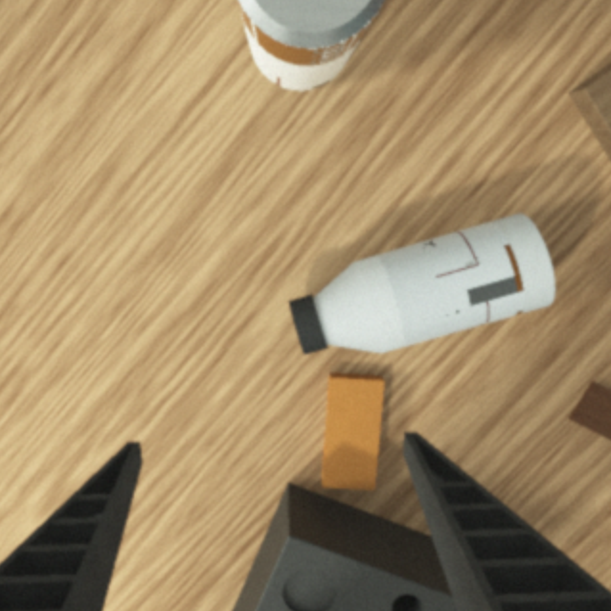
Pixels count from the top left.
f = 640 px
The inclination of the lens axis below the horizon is 77°.
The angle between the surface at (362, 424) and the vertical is 90°.
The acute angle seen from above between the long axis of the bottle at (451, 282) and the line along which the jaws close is 15°.
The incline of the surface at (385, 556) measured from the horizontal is 90°.
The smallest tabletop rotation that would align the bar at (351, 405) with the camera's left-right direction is 86°.
